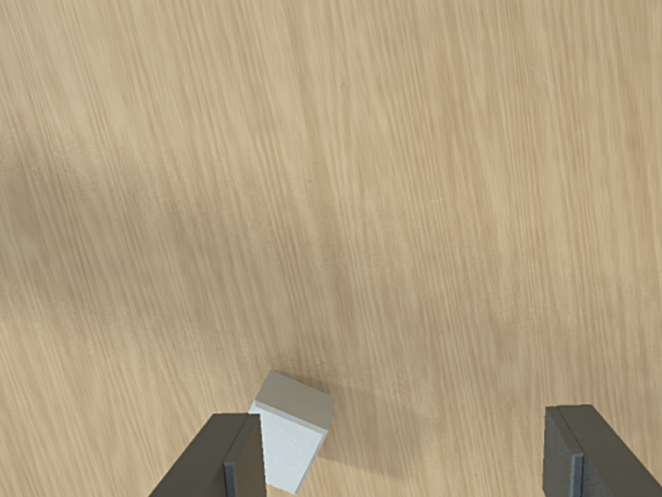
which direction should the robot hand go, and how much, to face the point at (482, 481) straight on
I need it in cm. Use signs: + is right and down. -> 3.4, 7.0
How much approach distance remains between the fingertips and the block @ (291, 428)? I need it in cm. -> 5.9
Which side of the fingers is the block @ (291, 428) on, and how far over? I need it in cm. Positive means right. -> -3.9
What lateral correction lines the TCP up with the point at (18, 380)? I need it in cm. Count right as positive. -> -15.1
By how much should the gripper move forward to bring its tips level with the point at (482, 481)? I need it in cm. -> 8.8
